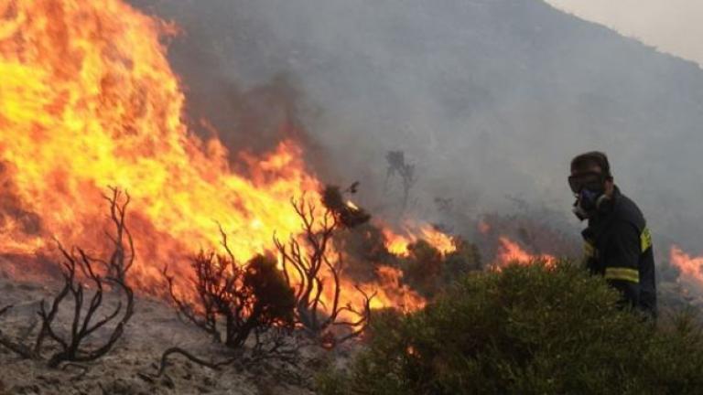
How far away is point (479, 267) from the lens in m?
25.7

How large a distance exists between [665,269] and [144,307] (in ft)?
156

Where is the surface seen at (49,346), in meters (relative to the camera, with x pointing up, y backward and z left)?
(-2.26, -8.30, 4.56)

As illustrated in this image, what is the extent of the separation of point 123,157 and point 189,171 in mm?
2320

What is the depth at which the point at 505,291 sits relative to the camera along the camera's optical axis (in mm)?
4406

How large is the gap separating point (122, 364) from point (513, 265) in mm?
6059

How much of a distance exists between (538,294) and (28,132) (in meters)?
14.9

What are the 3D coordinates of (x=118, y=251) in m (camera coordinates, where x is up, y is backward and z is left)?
(-1.44, -14.48, 6.15)

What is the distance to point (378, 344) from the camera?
15.8 feet

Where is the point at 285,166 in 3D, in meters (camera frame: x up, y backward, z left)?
(1.53, -27.36, 3.31)

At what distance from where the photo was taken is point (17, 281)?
13086 millimetres

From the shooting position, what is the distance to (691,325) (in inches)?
159

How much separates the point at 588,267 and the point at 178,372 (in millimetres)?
6413

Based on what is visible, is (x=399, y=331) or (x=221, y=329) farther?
(x=221, y=329)

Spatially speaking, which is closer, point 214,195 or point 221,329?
point 221,329

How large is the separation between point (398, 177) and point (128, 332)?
5372cm

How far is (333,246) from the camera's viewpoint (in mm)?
24375

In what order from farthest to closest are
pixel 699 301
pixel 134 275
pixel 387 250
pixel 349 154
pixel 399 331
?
pixel 349 154
pixel 699 301
pixel 387 250
pixel 134 275
pixel 399 331

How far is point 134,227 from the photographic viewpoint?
1689 cm

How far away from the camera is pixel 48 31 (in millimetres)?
15336

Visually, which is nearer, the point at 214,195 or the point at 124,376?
the point at 124,376

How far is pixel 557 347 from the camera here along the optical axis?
12.5 feet

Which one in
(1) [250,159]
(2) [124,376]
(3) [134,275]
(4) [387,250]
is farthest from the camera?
(1) [250,159]
